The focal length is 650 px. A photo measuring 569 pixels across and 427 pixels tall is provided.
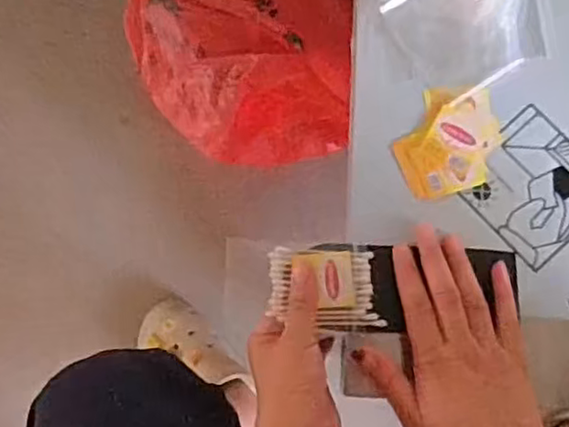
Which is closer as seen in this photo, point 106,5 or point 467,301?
point 467,301

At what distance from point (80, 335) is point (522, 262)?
673 mm

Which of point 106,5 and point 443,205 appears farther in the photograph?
point 106,5

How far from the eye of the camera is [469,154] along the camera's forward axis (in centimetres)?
48.7

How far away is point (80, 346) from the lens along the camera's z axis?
932 mm

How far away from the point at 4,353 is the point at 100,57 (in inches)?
18.16

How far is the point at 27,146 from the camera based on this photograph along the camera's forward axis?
3.211ft

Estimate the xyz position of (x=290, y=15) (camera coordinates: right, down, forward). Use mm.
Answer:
(7, -234, 765)

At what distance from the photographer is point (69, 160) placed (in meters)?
0.979

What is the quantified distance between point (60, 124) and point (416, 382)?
2.427ft

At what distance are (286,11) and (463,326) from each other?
0.466 m

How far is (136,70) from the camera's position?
36.19 inches

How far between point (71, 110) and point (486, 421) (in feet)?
2.575

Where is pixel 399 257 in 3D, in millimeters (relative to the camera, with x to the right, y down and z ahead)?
(82, 31, 469)

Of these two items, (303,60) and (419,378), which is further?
(303,60)

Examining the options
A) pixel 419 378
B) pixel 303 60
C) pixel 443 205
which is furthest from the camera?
pixel 303 60

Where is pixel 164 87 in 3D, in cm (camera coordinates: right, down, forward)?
(-16.3, -17.1, 87.1)

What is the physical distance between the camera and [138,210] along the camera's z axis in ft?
3.200

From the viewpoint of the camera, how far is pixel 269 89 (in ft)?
2.607

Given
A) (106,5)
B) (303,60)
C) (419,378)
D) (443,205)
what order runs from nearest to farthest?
1. (419,378)
2. (443,205)
3. (303,60)
4. (106,5)

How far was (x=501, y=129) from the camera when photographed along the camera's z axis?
496 mm

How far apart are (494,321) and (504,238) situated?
0.064 m

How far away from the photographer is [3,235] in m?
0.954
